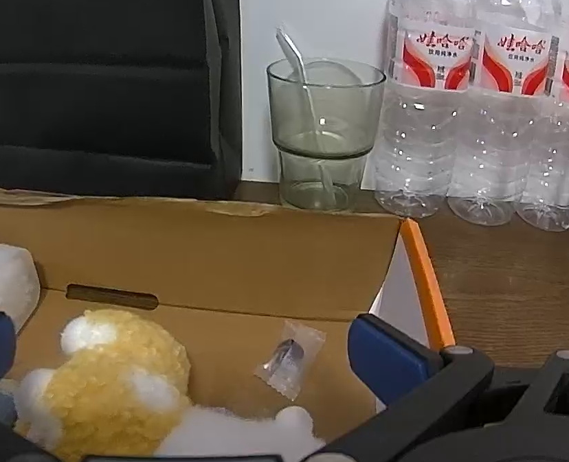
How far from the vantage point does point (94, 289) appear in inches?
11.49

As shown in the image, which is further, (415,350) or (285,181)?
(285,181)

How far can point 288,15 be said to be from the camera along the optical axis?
37.6 cm

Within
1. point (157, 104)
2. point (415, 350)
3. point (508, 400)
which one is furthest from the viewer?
point (157, 104)

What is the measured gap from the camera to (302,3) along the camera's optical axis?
14.57 inches

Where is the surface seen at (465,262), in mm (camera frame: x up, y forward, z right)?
(-23, 349, 130)

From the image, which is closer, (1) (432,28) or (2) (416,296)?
(2) (416,296)

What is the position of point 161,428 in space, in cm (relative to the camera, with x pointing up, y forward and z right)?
(-6.2, 14.8, -3.6)

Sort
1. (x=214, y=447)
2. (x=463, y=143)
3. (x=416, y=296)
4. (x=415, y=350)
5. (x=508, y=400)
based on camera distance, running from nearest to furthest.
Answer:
(x=508, y=400) < (x=415, y=350) < (x=214, y=447) < (x=416, y=296) < (x=463, y=143)

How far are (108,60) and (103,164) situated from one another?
0.073 meters

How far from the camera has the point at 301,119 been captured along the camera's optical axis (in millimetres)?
344

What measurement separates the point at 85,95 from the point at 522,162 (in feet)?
1.078

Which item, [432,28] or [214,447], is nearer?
[214,447]

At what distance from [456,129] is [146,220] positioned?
0.234 m

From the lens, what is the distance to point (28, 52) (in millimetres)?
291

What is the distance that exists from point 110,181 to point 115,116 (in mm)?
47

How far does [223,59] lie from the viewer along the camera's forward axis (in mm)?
316

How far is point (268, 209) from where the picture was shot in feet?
0.839

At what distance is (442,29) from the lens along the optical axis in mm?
317

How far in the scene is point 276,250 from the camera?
0.267 metres

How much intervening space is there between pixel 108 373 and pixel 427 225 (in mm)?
291

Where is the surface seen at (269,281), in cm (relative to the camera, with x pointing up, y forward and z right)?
(-2.8, 27.8, -0.8)

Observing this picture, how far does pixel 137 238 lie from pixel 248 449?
15.1 cm
